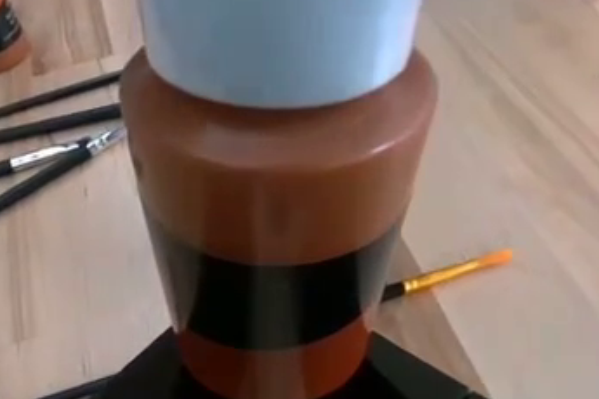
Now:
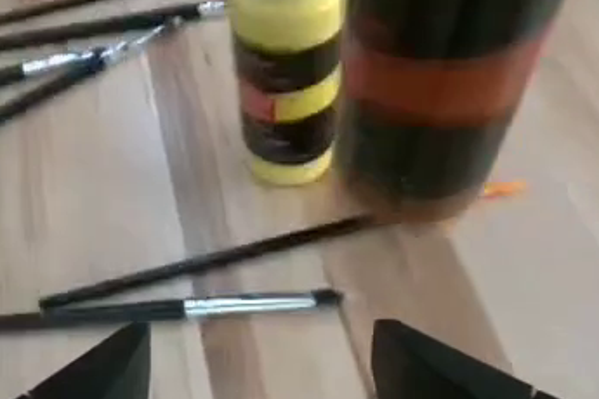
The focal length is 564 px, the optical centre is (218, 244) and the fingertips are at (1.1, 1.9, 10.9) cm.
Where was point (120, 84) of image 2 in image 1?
[107, 172]
